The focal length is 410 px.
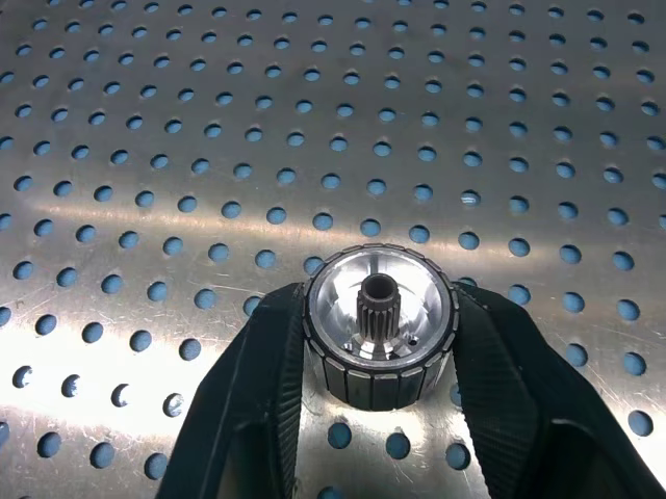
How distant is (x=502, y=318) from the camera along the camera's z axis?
0.075 metres

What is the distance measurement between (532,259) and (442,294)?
0.248 feet

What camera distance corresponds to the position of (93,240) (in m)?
0.157

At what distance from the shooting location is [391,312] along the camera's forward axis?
84 mm

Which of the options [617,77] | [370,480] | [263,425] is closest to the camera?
[263,425]

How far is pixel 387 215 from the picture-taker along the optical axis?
15.7 centimetres

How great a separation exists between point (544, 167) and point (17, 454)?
0.691ft

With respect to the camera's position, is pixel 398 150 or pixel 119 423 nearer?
pixel 119 423

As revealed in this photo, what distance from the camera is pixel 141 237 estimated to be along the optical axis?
15.8cm

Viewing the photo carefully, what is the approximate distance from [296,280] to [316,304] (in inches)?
2.15

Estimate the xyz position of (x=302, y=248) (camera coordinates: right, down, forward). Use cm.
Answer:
(-0.9, 0.0, 15.3)

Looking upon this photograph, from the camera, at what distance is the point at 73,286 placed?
149 mm

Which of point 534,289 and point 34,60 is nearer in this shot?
point 534,289

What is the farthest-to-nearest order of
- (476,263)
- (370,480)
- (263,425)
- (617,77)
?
(617,77), (476,263), (370,480), (263,425)

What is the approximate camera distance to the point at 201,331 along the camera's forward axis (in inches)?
5.52

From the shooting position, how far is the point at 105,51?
7.97 inches

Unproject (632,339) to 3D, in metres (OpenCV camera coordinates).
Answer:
(0.101, 0.030, 0.135)

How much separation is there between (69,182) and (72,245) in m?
0.031

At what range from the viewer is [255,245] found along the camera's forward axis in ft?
0.506

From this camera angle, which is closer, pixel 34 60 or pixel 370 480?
pixel 370 480

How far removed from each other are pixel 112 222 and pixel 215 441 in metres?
0.130

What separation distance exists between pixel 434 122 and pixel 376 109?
0.026 metres

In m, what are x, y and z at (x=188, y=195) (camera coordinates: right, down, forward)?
(-0.055, -0.021, 0.165)
